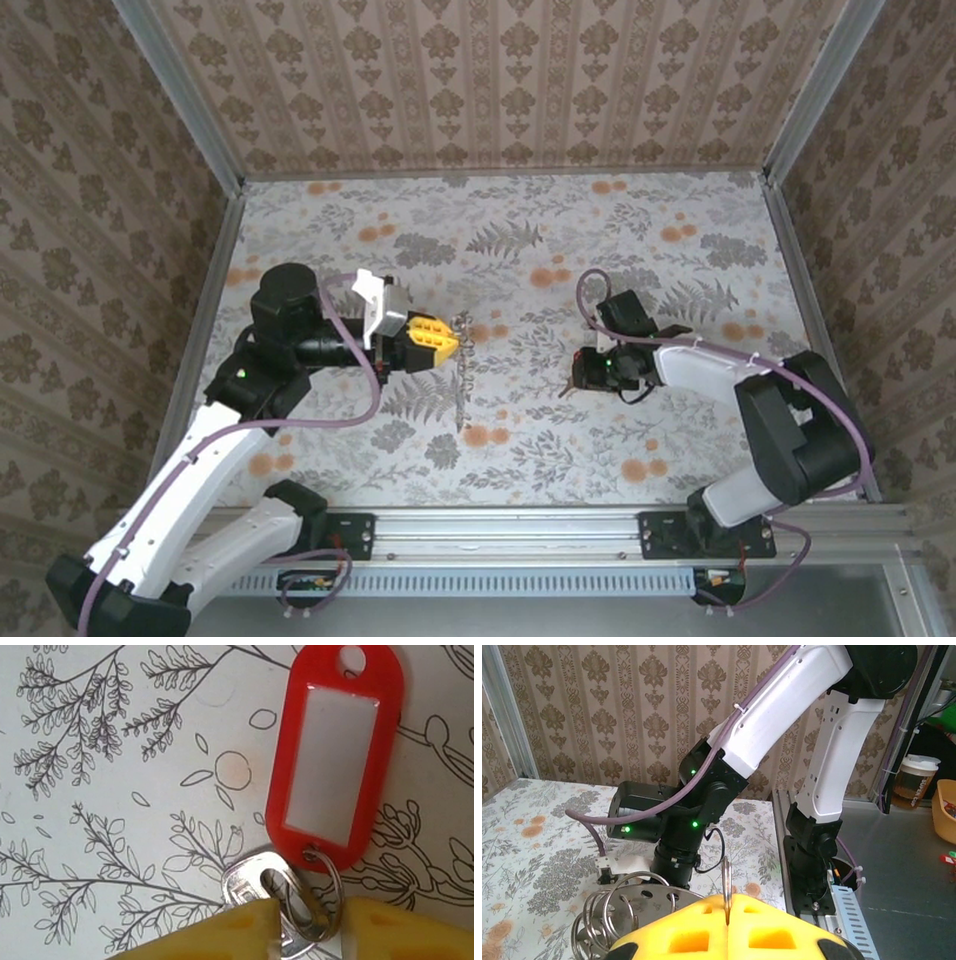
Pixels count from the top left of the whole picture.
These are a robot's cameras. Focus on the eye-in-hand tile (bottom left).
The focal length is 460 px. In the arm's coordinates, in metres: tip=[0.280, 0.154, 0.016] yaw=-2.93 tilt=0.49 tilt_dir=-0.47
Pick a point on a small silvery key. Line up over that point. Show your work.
Small silvery key: at (259, 881)
Going straight down, the gripper lands at: (318, 909)
Offset right in the image: about -0.013 m
Offset up in the image: about 0.004 m
Image right, in the arm's axes = (cos(yaw), sin(yaw)) = (cos(-2.93), sin(-2.93)) = (-0.978, -0.210)
Image up, in the arm's axes = (-sin(yaw), cos(yaw)) = (0.210, -0.978)
Move = offset right * image right + offset up * image up = -0.013 * (-0.978, -0.210) + 0.004 * (0.210, -0.978) = (0.014, -0.001) m
Goal = tip + move = (0.280, 0.154) + (0.014, -0.001) = (0.294, 0.153) m
Distance to move = sqrt(0.014^2 + (-0.001)^2) = 0.014 m
Lined up to begin with (within 0.02 m)? 0.014 < 0.02, so yes
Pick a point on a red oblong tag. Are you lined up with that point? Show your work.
Red oblong tag: at (335, 750)
Going straight down, the gripper lands at: (318, 909)
Offset right in the image: about 0.005 m
Offset up in the image: about 0.035 m
Image right, in the arm's axes = (cos(yaw), sin(yaw)) = (cos(-2.93), sin(-2.93)) = (-0.978, -0.210)
Image up, in the arm's axes = (-sin(yaw), cos(yaw)) = (0.210, -0.978)
Move = offset right * image right + offset up * image up = 0.005 * (-0.978, -0.210) + 0.035 * (0.210, -0.978) = (0.002, -0.035) m
Goal = tip + move = (0.280, 0.154) + (0.002, -0.035) = (0.282, 0.119) m
Distance to move = sqrt(0.002^2 + (-0.035)^2) = 0.035 m
Lined up (within 0.02 m)? 0.035 >= 0.02, so no
